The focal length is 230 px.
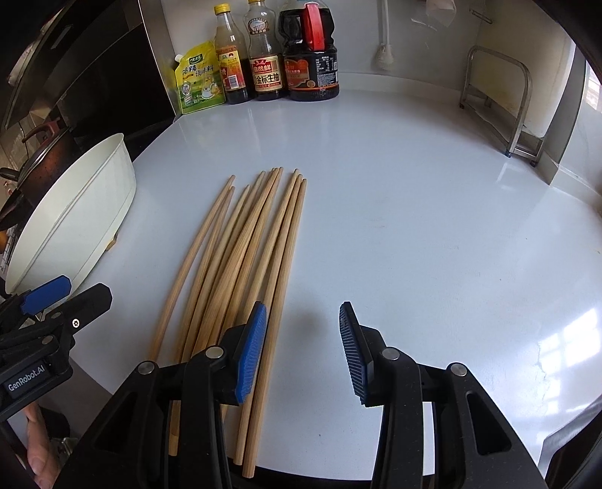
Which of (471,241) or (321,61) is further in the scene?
(321,61)

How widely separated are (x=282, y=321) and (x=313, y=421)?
0.065 m

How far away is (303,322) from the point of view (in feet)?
0.462

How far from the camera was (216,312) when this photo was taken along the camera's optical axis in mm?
140

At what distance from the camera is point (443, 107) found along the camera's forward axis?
335mm

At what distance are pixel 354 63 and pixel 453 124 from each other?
0.790 feet

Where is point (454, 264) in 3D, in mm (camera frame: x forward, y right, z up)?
(150, 117, -6)

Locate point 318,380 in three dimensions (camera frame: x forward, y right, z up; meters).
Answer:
(0.120, 0.009, -0.071)

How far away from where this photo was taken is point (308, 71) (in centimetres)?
30.5

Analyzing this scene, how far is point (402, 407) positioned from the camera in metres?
0.052

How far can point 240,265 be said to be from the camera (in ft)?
0.544

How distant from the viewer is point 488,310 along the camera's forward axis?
0.125m

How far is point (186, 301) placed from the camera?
15.8cm

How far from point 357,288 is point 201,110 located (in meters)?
0.541

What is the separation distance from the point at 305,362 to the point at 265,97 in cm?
46.2

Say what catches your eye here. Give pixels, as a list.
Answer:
- white oval tub (94, 211)

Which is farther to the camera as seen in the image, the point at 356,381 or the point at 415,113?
the point at 415,113

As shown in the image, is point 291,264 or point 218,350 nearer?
point 218,350
